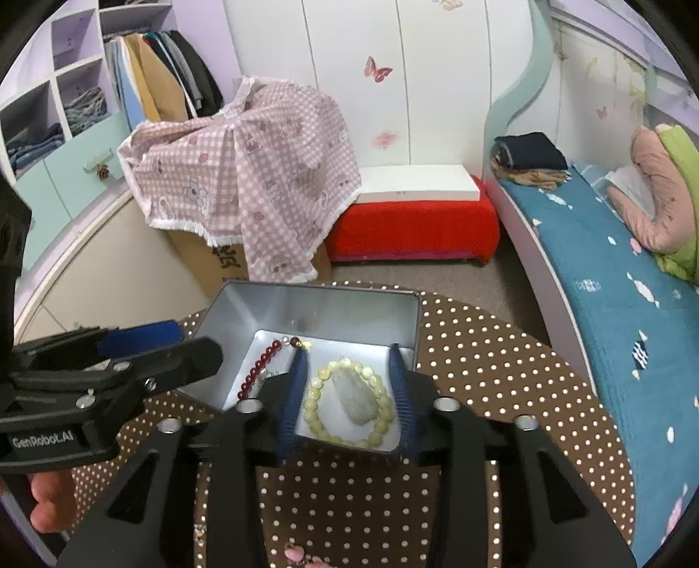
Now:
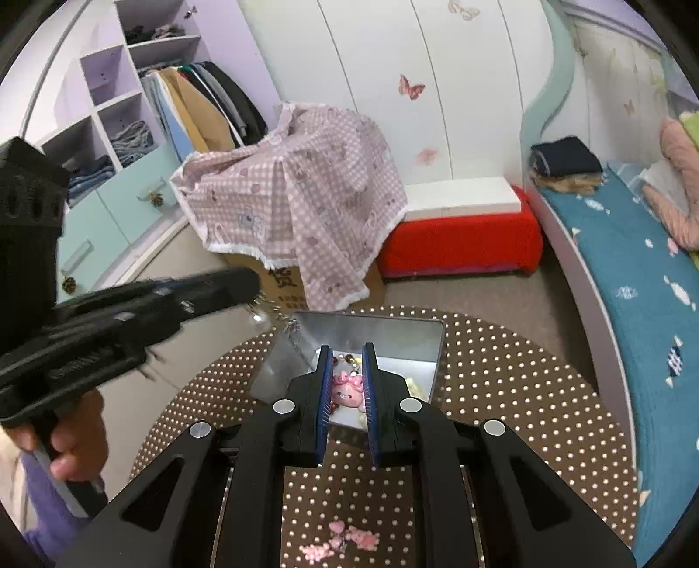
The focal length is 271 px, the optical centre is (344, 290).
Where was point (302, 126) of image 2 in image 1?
[259, 100]
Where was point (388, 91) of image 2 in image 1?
[353, 72]
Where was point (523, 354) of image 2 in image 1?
[504, 339]
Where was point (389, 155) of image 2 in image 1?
[346, 135]
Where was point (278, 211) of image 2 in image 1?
[225, 184]
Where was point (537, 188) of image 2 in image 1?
[497, 179]
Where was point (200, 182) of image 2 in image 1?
[148, 153]
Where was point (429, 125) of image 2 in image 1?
[391, 108]
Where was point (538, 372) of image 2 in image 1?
[522, 358]
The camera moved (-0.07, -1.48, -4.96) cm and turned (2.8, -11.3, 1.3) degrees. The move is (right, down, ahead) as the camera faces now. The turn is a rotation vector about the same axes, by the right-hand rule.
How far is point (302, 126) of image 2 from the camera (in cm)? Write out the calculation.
Match in image 1: (259, 100)
Lens distortion: too large to triangulate
Depth ≈ 103.6 cm
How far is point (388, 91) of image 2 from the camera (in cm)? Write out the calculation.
Match in image 1: (353, 72)
Lens distortion: too large to triangulate
Depth ≈ 99.6 cm
